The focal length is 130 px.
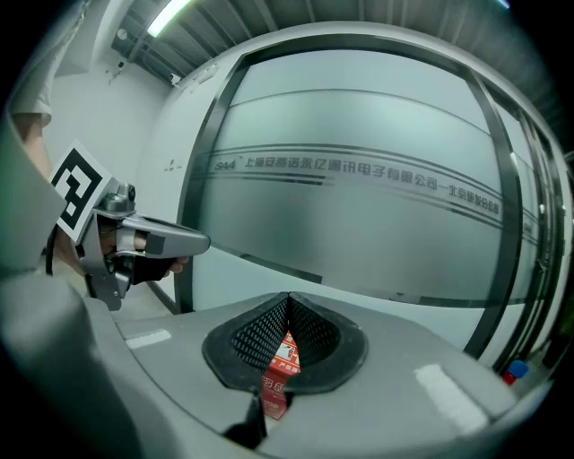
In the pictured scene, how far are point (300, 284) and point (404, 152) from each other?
30.22 inches

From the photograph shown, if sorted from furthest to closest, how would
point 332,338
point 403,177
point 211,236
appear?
point 211,236, point 403,177, point 332,338

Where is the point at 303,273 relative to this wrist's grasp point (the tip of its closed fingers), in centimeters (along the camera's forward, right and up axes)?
(47.6, 7.5, -15.7)

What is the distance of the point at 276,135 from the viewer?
650mm

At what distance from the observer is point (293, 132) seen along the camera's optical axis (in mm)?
619

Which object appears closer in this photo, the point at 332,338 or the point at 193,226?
the point at 332,338

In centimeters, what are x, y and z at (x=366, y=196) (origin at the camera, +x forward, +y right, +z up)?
(50.7, 32.4, 12.6)

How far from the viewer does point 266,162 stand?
664mm

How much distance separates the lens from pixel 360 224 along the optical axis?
1.682ft

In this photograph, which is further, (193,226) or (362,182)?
(193,226)

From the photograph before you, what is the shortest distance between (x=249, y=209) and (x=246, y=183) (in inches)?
5.91

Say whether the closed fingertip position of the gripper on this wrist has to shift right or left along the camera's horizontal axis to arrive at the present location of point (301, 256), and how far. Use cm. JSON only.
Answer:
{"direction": "right", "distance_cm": 6.7}

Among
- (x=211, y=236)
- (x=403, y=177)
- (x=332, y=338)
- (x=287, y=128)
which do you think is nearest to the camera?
(x=332, y=338)

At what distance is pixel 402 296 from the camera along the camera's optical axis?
0.433 meters

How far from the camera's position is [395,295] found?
446 mm

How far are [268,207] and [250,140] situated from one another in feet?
1.449

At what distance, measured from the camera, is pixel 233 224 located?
0.719 m

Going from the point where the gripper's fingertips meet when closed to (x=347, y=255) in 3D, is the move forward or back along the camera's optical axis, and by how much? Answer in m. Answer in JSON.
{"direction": "forward", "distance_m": 0.418}

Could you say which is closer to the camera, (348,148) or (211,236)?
(348,148)

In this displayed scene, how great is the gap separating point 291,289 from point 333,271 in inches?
8.40

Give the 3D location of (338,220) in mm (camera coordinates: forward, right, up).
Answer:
(543, 210, 29)

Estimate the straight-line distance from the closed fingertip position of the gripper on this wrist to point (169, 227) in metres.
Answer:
0.125

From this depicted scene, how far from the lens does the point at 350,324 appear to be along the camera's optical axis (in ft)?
0.200

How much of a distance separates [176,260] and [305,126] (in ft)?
2.494

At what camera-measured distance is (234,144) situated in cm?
74.3

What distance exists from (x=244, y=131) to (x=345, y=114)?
1.965 ft

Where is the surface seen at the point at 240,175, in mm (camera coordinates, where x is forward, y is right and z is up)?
(715, -270, 294)
